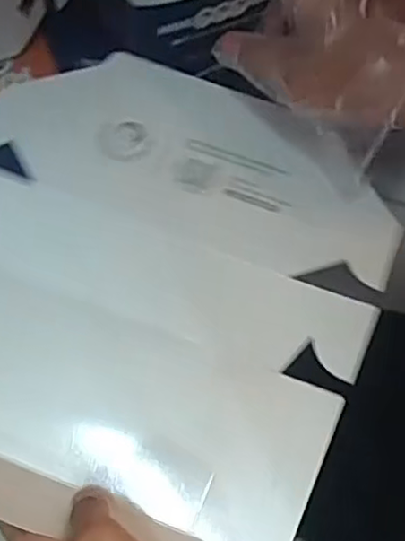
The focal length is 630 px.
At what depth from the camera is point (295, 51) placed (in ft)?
1.286

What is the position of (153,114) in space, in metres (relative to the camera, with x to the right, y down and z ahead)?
(-0.034, -0.101, 0.444)

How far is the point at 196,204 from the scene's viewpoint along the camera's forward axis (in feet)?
1.371

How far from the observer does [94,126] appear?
434 mm

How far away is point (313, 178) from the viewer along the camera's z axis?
429 millimetres

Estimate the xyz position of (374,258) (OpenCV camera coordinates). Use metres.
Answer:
(0.104, -0.004, 0.399)

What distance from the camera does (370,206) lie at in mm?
417

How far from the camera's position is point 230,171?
429 millimetres

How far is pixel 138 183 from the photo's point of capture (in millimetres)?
422

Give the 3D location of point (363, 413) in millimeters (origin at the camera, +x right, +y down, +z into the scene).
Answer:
(120, 108, 472)

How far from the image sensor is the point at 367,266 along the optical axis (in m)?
0.399

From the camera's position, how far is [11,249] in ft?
1.326
